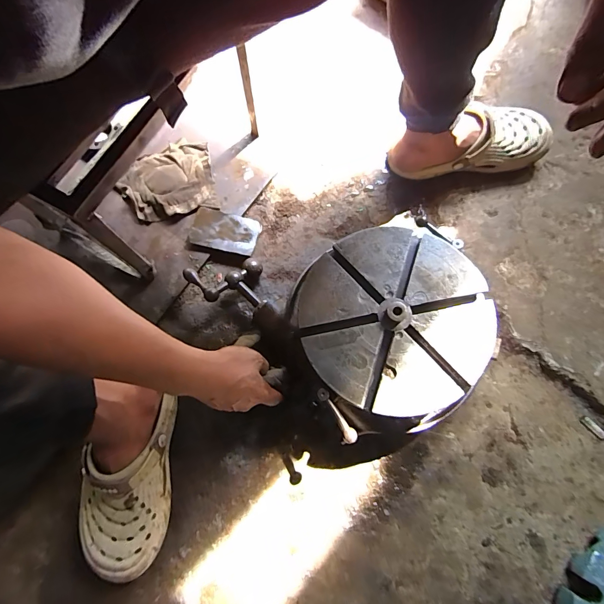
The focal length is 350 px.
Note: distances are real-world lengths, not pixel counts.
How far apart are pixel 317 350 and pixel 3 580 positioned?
1.809 feet

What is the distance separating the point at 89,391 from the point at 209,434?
0.663ft

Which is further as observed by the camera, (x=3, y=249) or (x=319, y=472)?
(x=319, y=472)

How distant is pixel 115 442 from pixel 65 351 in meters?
0.238

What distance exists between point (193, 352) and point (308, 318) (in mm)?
155

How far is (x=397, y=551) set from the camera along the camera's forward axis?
1.657 ft

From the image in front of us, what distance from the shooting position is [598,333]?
22.12 inches

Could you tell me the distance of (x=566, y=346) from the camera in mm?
554

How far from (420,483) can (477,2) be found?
0.585 meters

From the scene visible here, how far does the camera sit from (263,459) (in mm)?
528

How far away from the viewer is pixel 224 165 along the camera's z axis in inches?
25.25

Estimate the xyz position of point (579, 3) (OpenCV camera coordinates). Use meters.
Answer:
(0.607, -0.651, 0.769)

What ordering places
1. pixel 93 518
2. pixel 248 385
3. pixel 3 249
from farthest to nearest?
pixel 93 518 > pixel 248 385 > pixel 3 249

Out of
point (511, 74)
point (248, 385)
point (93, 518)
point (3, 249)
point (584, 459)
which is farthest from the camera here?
point (511, 74)

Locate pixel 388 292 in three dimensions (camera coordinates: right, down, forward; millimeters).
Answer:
(114, -13, 462)

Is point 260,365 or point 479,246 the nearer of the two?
point 260,365

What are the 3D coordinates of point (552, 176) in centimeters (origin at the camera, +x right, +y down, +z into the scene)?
(45.1, -22.6, 63.3)

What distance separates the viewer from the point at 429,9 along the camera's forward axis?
1.143ft

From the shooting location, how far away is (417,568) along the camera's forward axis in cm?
50.1

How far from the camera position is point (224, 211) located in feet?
2.033

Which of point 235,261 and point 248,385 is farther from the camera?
point 235,261

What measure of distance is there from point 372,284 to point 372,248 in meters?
0.052

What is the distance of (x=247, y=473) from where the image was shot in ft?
1.719
